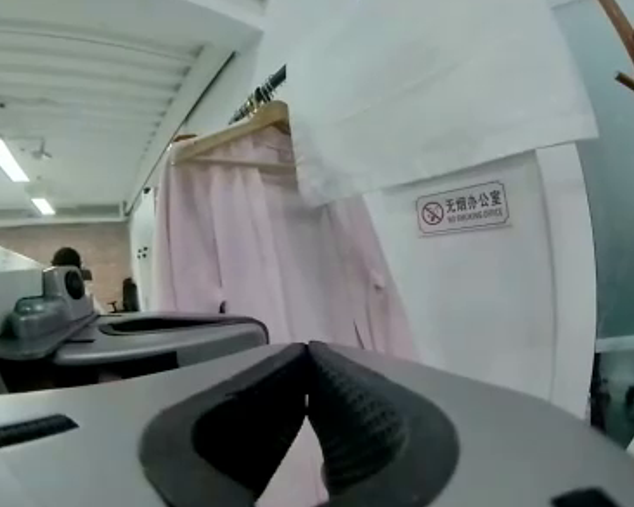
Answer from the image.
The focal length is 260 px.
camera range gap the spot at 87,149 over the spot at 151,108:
0.4 m
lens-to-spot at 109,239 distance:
5.1 m
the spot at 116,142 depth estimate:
2.5 m
